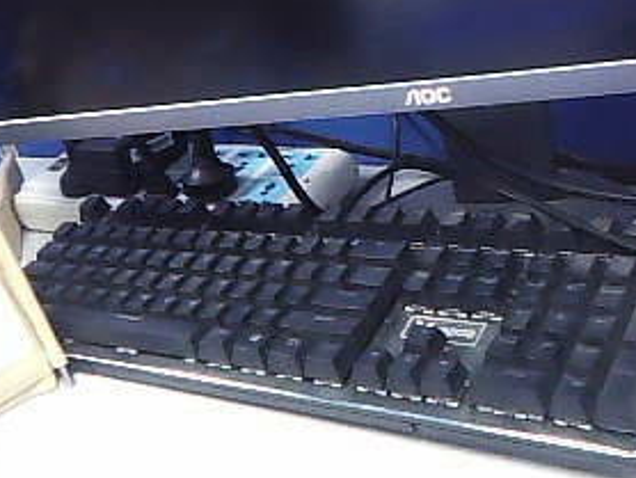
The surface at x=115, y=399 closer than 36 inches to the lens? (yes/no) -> Yes
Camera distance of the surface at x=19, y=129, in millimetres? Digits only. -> 622
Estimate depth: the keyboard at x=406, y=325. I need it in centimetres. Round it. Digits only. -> 53
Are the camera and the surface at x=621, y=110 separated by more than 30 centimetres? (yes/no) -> Yes
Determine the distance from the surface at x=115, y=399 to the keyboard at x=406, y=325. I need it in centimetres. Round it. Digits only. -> 19
